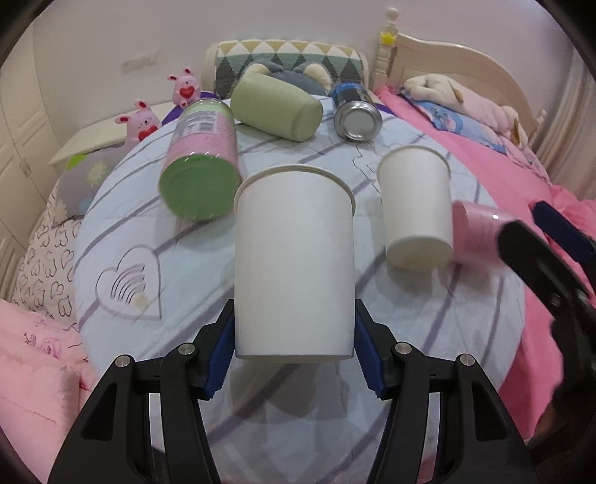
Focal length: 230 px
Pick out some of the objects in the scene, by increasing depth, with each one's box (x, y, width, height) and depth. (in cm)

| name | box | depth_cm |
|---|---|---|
| pink cup | [452, 201, 64, 66] | 13.8 |
| pink green can | [159, 98, 82, 122] | 14.7 |
| light green cup | [231, 73, 92, 69] | 23.6 |
| dark blue can | [330, 83, 52, 59] | 25.3 |
| pink pig toy | [114, 100, 48, 49] | 41.0 |
| pink pig toy | [168, 67, 33, 42] | 62.4 |
| blue pillow | [400, 90, 107, 65] | 74.6 |

